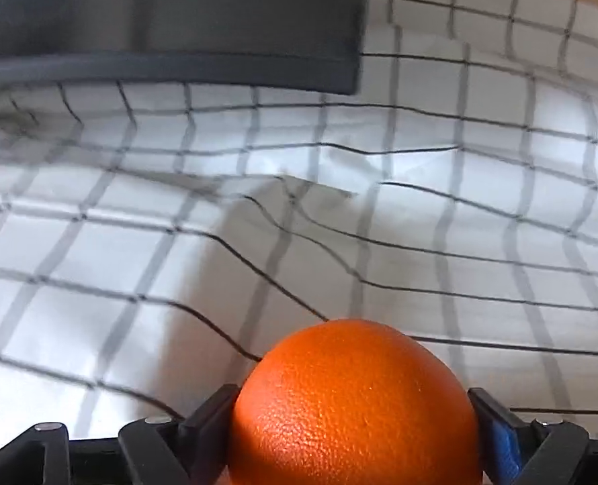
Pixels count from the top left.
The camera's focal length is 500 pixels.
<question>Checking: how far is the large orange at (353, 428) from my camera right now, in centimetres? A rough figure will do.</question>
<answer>10</answer>
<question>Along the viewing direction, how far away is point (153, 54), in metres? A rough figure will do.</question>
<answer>0.25</answer>
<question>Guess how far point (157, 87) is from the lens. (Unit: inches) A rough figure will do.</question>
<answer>13</answer>
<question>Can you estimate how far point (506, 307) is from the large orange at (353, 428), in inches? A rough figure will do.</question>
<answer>7</answer>
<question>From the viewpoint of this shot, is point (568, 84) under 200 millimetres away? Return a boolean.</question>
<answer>False</answer>
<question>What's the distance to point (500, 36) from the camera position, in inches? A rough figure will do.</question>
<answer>13</answer>
